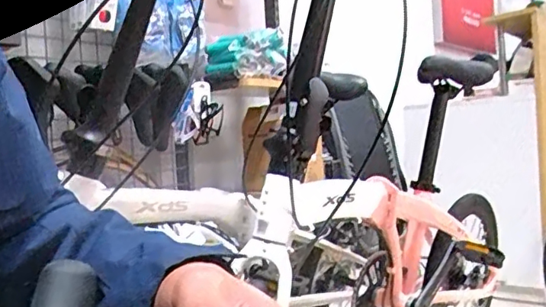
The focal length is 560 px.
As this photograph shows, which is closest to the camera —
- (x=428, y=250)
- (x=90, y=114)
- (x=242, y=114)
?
(x=90, y=114)

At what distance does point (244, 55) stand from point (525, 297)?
46.25 inches

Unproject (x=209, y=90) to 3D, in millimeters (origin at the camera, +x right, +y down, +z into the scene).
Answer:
(-196, -194, 1714)

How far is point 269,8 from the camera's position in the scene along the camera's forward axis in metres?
2.060

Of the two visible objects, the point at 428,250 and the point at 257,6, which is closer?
the point at 428,250

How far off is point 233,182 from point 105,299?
6.489ft

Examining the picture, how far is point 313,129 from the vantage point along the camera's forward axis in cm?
76.8

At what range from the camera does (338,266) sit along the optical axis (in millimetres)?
1478

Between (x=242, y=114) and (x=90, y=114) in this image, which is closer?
(x=90, y=114)

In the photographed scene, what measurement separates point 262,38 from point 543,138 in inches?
39.56

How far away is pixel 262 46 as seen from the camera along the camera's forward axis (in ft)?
5.841

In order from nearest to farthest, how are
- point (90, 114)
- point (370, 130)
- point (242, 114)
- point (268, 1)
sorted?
point (90, 114), point (268, 1), point (242, 114), point (370, 130)

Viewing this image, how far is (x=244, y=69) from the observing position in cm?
174.5

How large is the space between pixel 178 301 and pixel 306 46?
563 millimetres

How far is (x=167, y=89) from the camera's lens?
165.6cm

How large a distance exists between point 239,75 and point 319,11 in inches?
38.31

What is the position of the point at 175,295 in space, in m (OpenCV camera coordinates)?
(-0.047, 0.068, 0.267)

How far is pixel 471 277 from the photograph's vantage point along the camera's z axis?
1.402m

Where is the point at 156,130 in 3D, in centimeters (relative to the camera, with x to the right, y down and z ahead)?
(-34.7, -6.7, 166.0)

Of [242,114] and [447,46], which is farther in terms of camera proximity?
[447,46]

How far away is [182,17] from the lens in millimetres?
1636

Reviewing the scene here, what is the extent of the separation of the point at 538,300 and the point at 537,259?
0.594ft

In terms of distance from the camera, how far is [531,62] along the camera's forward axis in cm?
178.1
